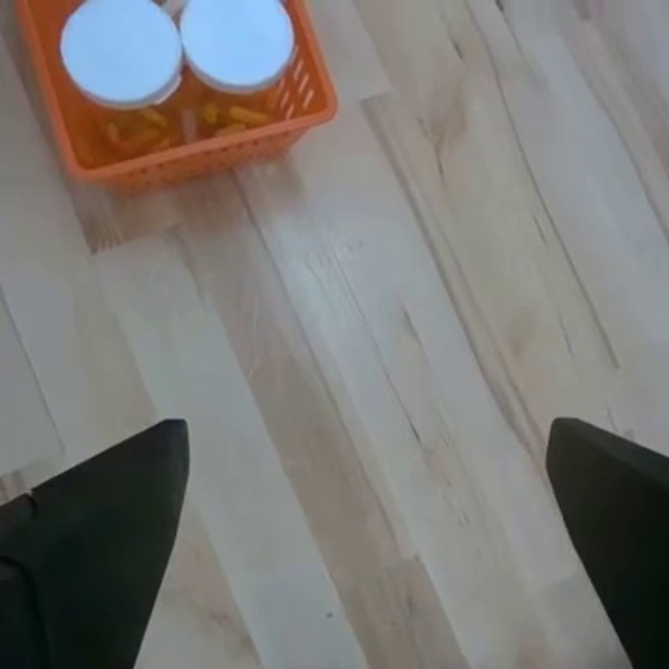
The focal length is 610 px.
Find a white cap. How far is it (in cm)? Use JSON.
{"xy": [121, 45], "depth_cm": 23.1}
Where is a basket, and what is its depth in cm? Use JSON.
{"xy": [300, 101], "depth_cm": 27.4}
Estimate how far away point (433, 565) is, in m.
0.292
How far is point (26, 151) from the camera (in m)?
0.288
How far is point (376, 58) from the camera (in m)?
0.321
